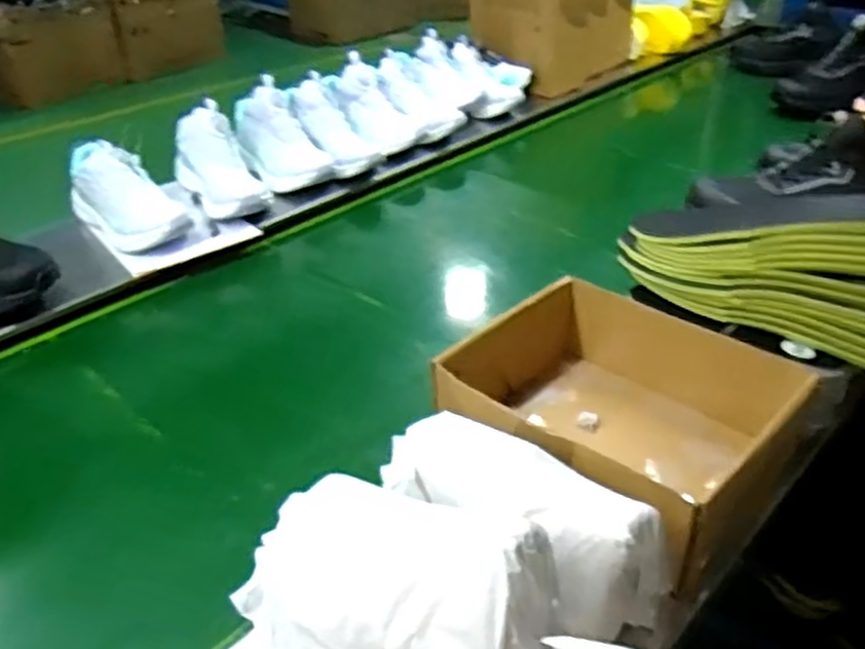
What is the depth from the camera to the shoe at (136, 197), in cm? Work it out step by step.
Opposite edges: (76, 146), (166, 243)
Real size parallel to the image plane: about 19.5 cm
Size in pixels = sqrt((166 - 76)^2 + (243 - 146)^2) = 132 px
Focal length: about 750 px
Depth = focal length * real size / size in pixels = 750 * 19.5 / 132 = 110.8 cm
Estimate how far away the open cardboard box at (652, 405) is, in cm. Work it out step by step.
Opposite edges: (467, 337), (735, 547)
Real size parallel to the image plane: about 31.5 cm
Size in pixels = sqrt((735 - 467)^2 + (547 - 337)^2) = 340 px
Depth = focal length * real size / size in pixels = 750 * 31.5 / 340 = 69.5 cm
